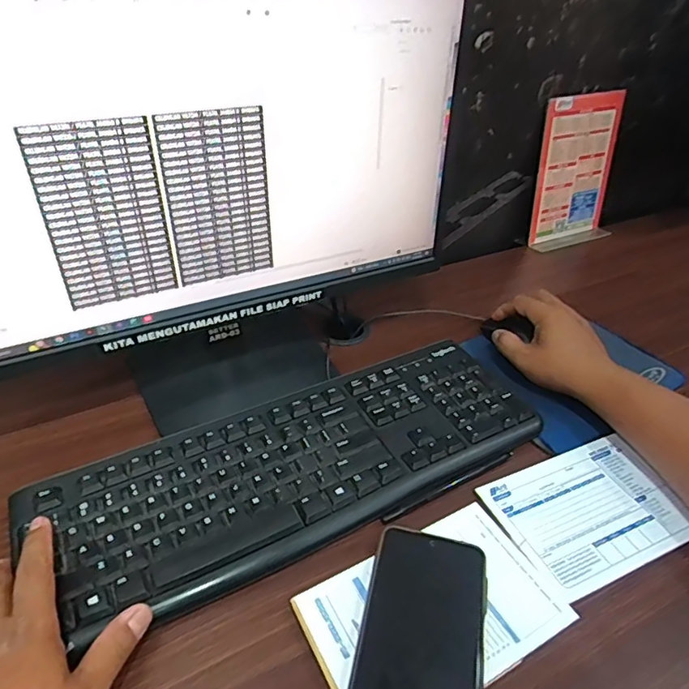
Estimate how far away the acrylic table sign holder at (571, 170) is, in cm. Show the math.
Endpoints: (586, 94), (567, 247)
True span ~ 23.5 cm
Apparent span = sqrt((586 - 567)**2 + (247 - 94)**2) = 154 px
Focal length ~ 530 px
Depth = focal length * true span / apparent span = 530 * 23.5 / 154 = 80.9 cm
